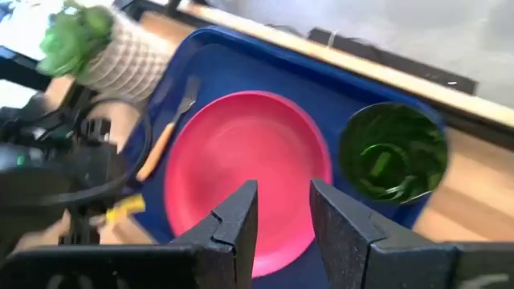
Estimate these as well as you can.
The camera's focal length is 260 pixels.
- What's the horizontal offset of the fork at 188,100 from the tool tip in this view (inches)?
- About 5.6 inches left.
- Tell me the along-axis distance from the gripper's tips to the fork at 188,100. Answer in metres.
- The fork at 188,100: 0.366 metres.
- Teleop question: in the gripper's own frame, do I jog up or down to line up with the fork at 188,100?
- Move down.
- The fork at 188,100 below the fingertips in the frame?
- No.
